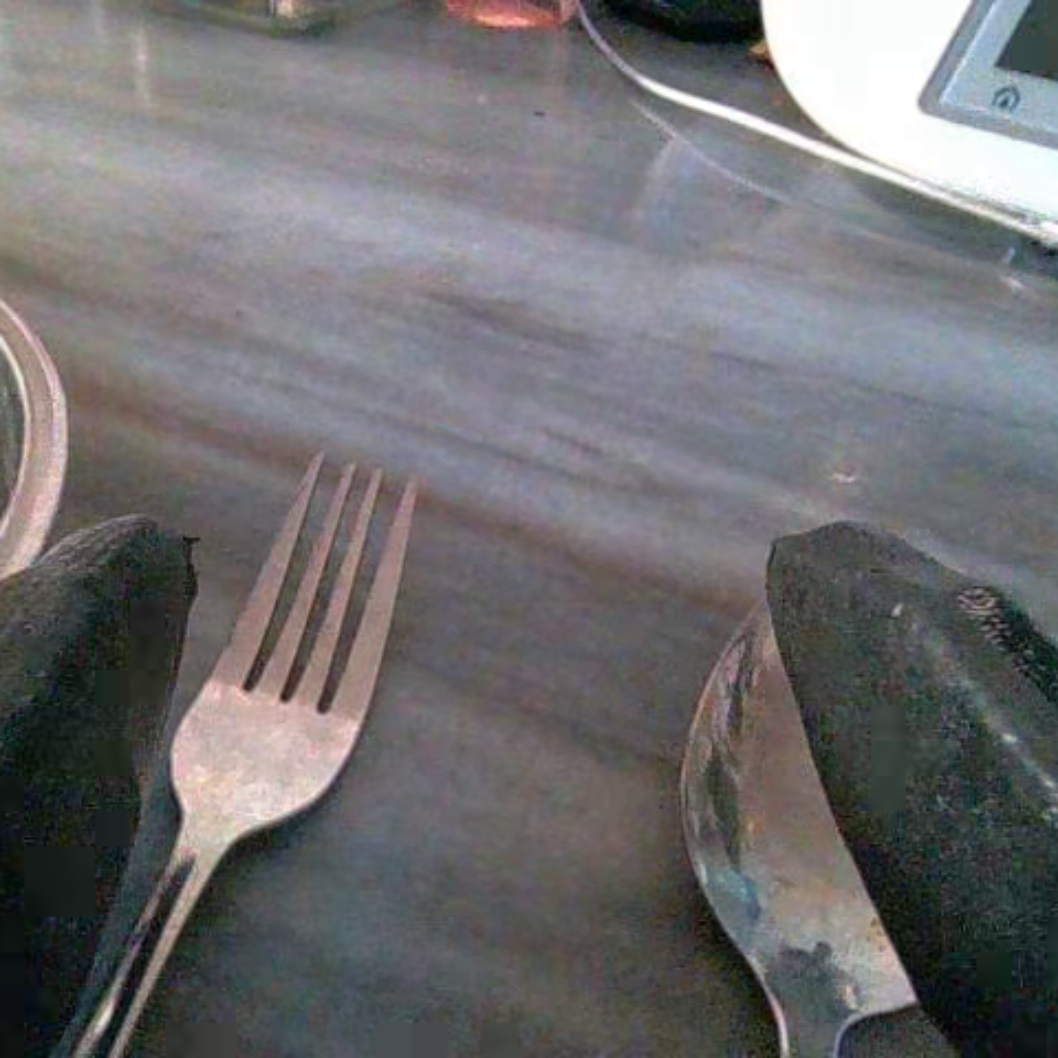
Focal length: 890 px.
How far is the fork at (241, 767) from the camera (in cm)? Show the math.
Real span ≈ 2.2 cm
Endpoints: (175, 734), (313, 803)
Span in pixels = √((313 − 175)² + (803 − 734)²) = 154 px
Distance from the camera = focal length × real span ÷ span in pixels = 890 × 2.2 ÷ 154 = 12.7 cm
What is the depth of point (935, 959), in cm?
6.9
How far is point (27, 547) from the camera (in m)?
0.123
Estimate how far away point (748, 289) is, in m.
0.246
